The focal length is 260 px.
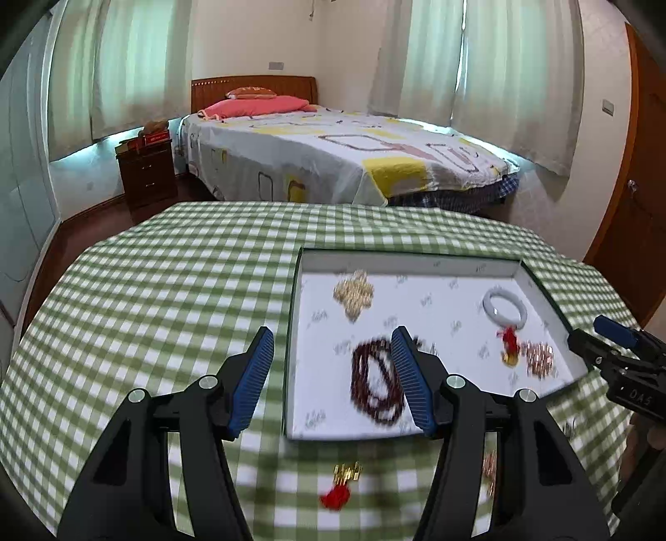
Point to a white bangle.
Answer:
[505, 308]

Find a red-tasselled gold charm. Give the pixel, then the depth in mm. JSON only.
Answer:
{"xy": [509, 348], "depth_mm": 219}

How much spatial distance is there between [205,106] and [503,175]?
233.5 centimetres

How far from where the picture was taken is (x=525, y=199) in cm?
130.9

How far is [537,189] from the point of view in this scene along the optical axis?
121.4cm

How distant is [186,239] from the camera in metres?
0.351

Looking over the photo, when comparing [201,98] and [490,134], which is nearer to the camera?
[490,134]

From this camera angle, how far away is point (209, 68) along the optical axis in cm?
156.2

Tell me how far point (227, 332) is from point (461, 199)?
905mm

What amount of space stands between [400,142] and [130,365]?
3.102 ft

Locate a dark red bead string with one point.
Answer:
(377, 383)

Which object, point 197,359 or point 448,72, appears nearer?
point 197,359

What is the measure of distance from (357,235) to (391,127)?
1126 millimetres

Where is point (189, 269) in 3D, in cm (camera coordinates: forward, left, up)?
(29.8, 18.8, -0.2)

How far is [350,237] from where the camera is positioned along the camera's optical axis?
38.3cm

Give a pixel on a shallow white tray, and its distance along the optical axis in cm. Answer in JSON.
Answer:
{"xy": [437, 308], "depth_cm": 27.5}

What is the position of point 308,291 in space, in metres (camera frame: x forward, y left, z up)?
(0.284, 0.028, -0.025)

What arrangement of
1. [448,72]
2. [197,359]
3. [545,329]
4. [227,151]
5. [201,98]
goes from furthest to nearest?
[201,98] → [448,72] → [227,151] → [545,329] → [197,359]

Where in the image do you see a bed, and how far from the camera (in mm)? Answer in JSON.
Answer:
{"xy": [333, 154], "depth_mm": 544}

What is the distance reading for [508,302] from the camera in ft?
0.944

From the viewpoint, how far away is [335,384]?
0.648 feet

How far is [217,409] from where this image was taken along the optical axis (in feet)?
0.208

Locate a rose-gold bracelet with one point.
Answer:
(539, 358)
